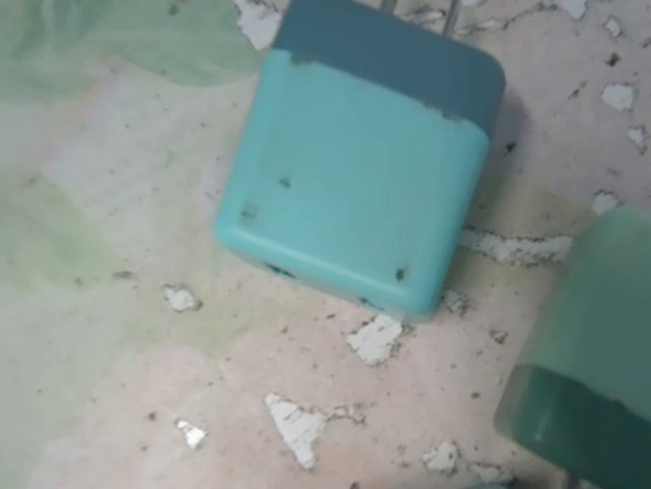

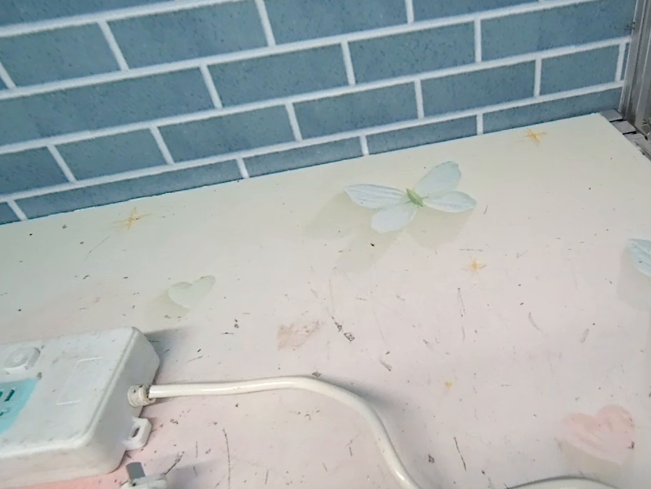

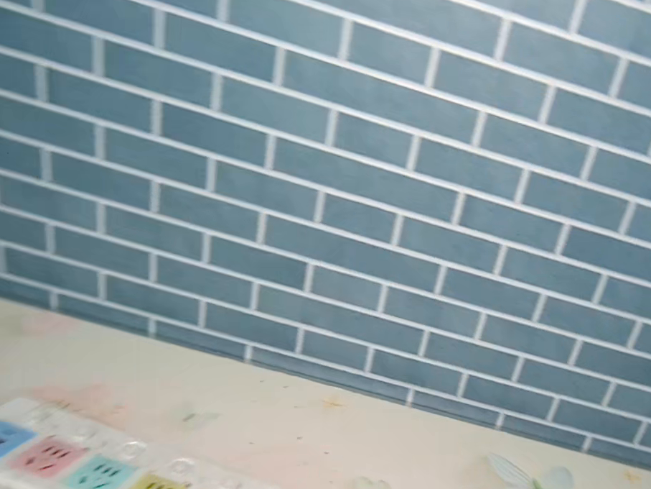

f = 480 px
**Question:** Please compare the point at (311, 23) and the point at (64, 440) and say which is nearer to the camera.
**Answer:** The point at (64, 440).

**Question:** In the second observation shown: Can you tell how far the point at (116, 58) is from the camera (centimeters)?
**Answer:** The camera is 49 cm from the point at (116, 58).

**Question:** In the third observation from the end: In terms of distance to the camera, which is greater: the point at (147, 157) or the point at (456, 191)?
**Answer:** I'd go with the point at (147, 157).

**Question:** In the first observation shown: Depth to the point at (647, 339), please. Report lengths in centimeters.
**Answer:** Its depth is about 7 cm.

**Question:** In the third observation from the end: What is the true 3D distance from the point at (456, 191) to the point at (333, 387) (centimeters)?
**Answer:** Around 5 cm.

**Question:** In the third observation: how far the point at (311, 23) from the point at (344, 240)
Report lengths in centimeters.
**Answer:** Roughly 21 cm.

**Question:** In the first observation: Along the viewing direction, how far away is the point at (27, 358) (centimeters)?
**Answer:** Looks like 11 cm.

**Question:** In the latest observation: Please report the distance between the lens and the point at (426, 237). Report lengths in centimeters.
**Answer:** Its depth is about 57 cm.

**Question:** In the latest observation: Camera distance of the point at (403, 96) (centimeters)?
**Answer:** It's about 54 cm away.

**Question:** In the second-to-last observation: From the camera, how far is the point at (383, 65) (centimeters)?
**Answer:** 49 cm from the camera.

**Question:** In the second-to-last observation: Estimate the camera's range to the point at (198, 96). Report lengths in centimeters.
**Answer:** The depth is 51 cm.

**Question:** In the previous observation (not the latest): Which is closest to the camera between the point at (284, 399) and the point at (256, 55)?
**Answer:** The point at (284, 399), I think.

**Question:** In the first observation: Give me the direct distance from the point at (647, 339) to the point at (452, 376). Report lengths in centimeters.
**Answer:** Looks like 4 cm.

